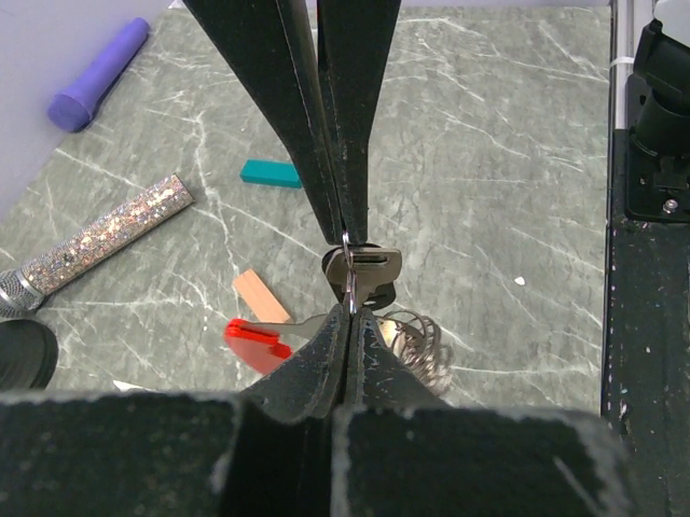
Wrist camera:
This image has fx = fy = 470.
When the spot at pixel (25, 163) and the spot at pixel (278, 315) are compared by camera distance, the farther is the spot at pixel (25, 163).
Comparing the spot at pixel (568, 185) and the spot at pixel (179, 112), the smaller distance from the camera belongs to the spot at pixel (568, 185).
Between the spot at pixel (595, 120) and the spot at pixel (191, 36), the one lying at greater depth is the spot at pixel (191, 36).
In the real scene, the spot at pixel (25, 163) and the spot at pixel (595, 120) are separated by 71.7 centimetres, point to point.
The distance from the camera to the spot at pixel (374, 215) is 49.4 centimetres.
